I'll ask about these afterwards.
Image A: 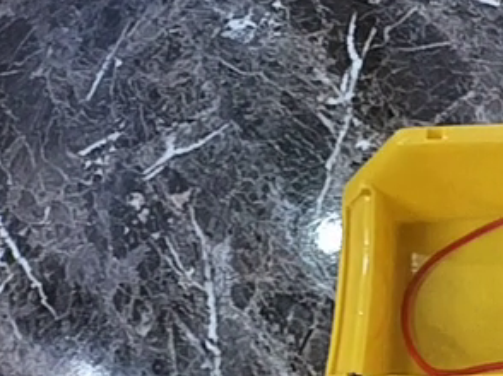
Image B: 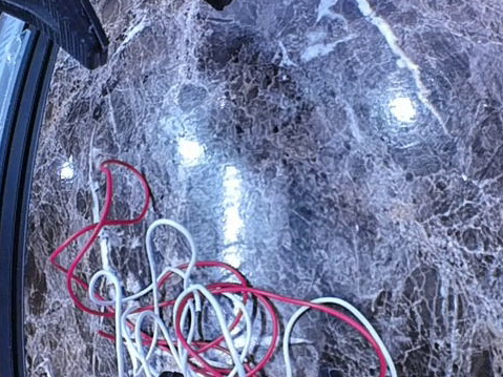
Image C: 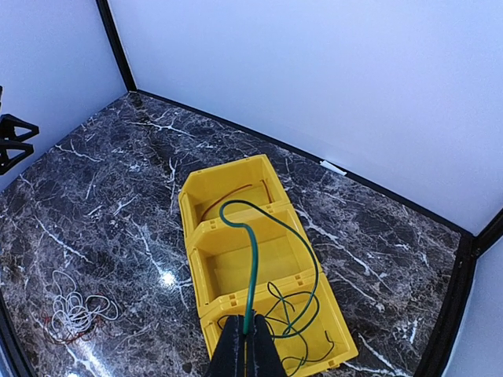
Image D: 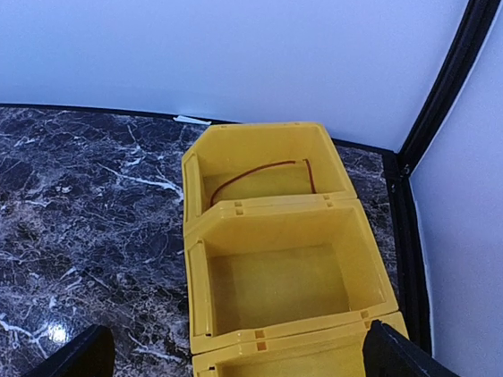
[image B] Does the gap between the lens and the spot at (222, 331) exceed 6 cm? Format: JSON {"value": true}
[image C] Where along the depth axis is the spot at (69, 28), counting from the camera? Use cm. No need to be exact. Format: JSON {"value_cm": 65}
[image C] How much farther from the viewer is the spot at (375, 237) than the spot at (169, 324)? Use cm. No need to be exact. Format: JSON {"value_cm": 6}
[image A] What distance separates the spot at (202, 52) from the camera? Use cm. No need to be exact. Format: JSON {"value_cm": 45}
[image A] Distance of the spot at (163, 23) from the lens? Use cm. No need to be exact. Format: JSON {"value_cm": 49}
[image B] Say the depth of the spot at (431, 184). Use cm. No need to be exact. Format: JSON {"value_cm": 12}
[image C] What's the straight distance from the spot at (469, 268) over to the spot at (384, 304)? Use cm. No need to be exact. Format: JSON {"value_cm": 22}
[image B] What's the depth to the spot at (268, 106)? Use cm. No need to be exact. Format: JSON {"value_cm": 16}
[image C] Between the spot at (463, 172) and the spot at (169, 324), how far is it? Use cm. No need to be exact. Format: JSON {"value_cm": 56}
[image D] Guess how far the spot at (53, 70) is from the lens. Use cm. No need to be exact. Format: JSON {"value_cm": 46}
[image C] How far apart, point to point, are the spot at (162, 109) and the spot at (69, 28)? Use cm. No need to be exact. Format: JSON {"value_cm": 45}
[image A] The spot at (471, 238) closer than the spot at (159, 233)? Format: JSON {"value": true}
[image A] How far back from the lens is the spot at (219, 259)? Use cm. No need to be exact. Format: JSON {"value_cm": 36}
